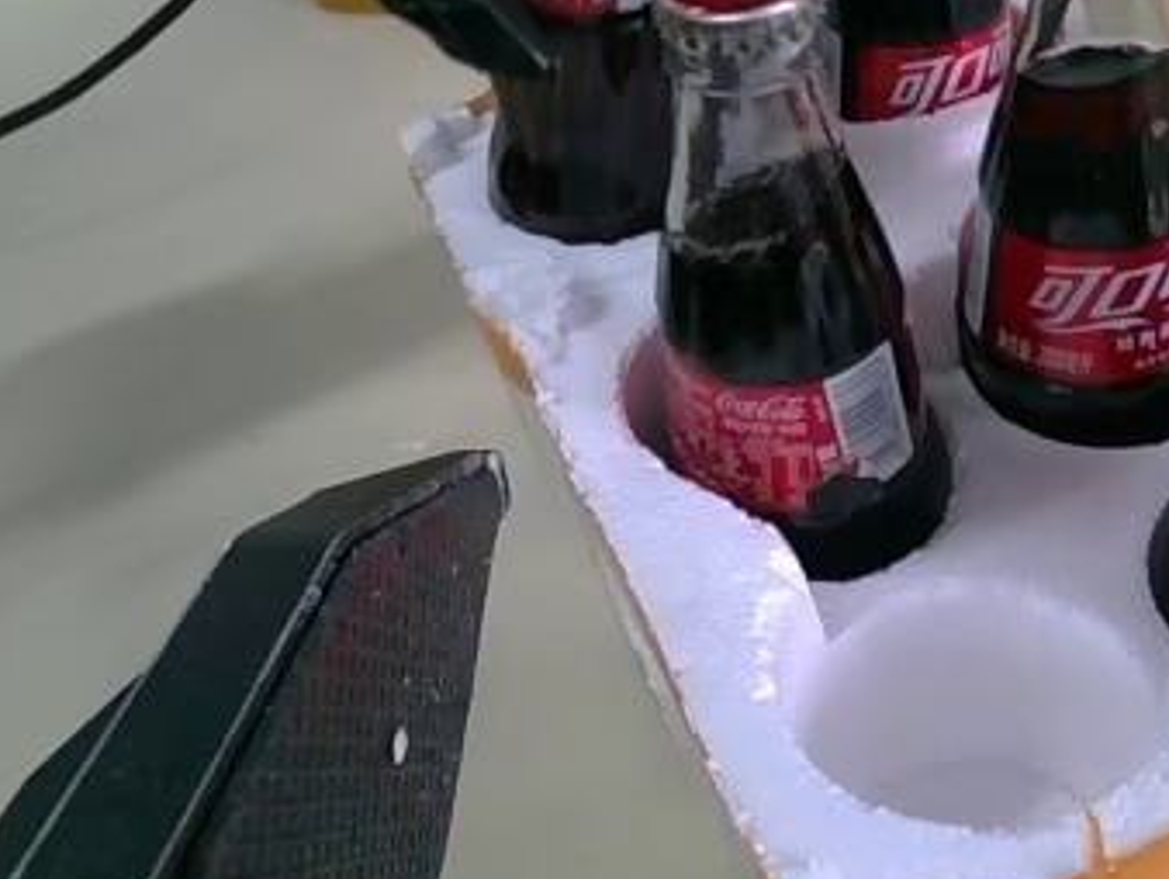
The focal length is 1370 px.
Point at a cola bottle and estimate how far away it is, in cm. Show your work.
Pixel: (800, 413)
Edges: (659, 294), (883, 232)
Size in pixels = sqrt((883 - 659)**2 + (294 - 232)**2) = 232 px
Physical size ~ 4.3 cm
Depth = focal length * physical size / size in pixels = 1370 * 4.3 / 232 = 25.4 cm
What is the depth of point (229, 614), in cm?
7.1
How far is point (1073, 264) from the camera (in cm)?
27.0
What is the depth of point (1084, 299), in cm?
27.4
